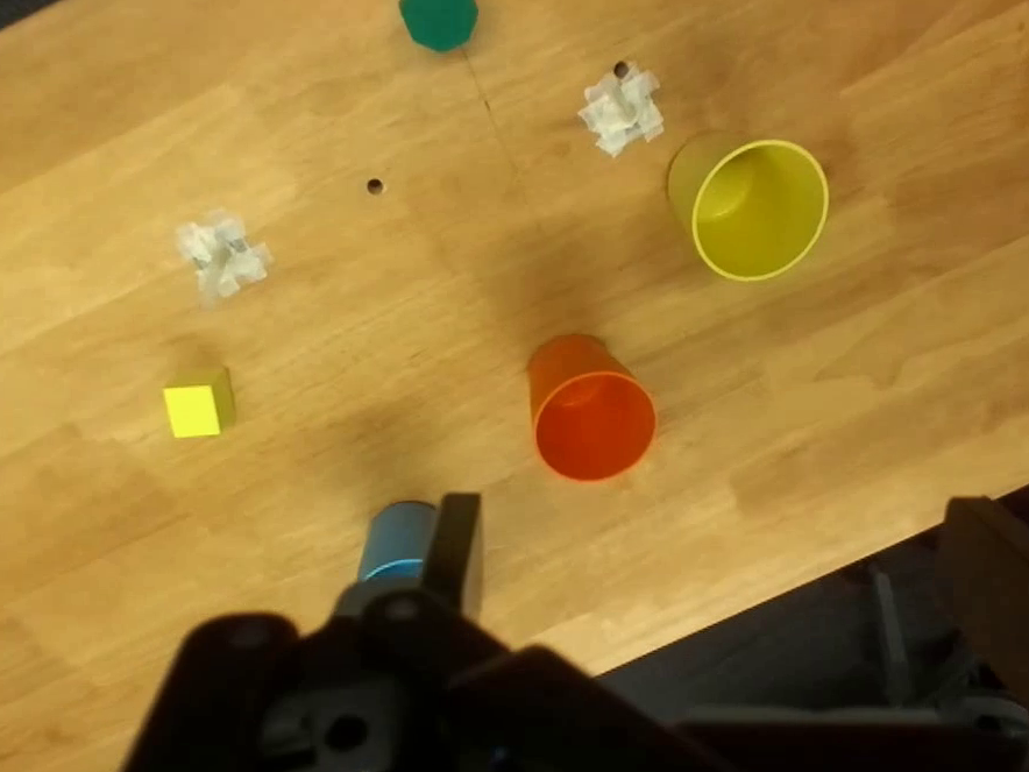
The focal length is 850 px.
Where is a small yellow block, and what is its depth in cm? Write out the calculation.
Location: (199, 394)
Opposite edges: (167, 409), (232, 398)
Size in pixels = √((232 − 167)² + (409 − 398)²) = 66 px
Physical size ≈ 3.9 cm
Depth = focal length × physical size ÷ size in pixels = 850 × 3.9 ÷ 66 = 50.2 cm
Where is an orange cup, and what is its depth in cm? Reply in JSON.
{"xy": [593, 403], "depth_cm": 59.1}
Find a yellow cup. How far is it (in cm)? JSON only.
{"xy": [747, 188], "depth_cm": 53.8}
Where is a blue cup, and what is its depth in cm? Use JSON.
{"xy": [401, 528], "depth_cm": 57.7}
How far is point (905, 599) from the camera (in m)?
1.745
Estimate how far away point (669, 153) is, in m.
0.528
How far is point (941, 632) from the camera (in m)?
1.820
